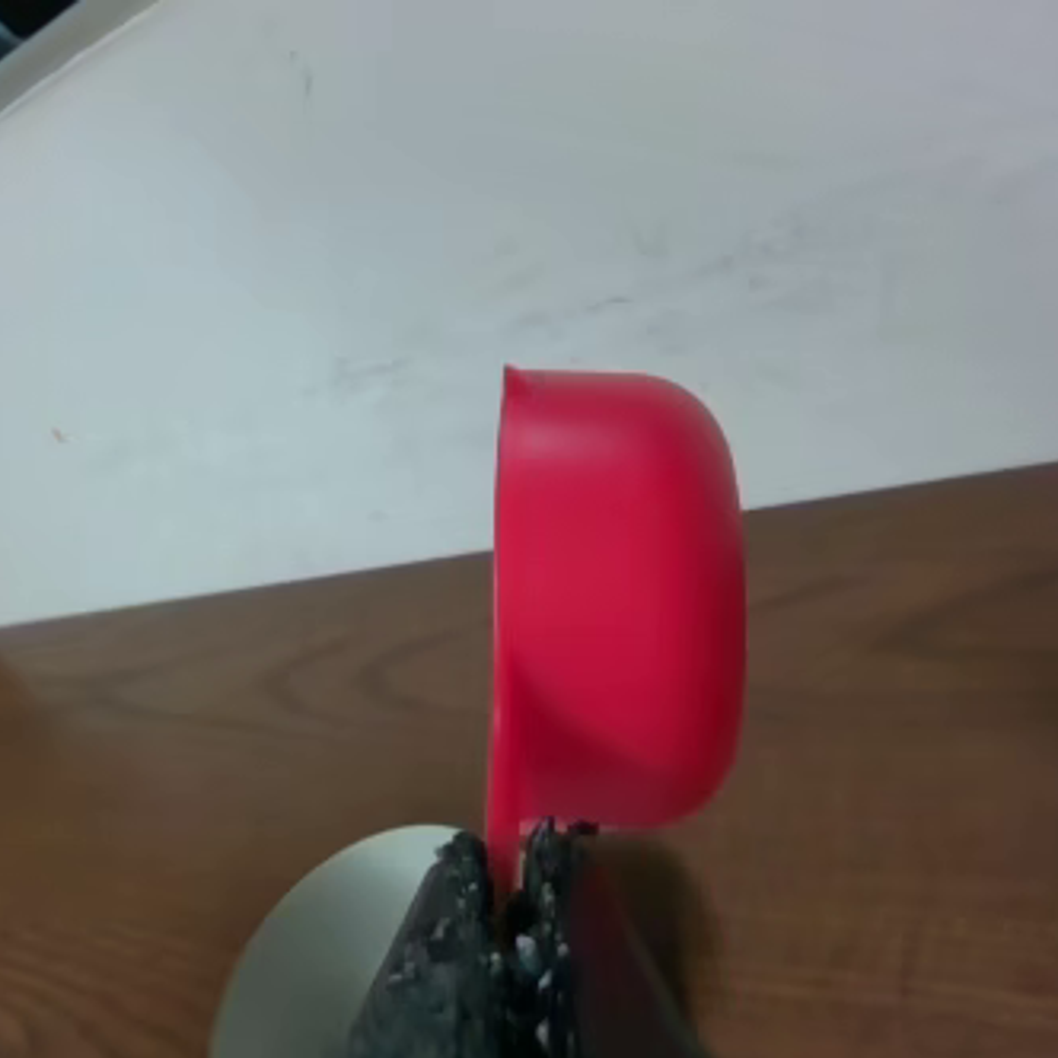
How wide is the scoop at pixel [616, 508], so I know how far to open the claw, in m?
0.025 m
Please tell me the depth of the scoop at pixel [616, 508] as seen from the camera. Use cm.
10.1 cm
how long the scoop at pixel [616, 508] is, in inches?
1.9 in
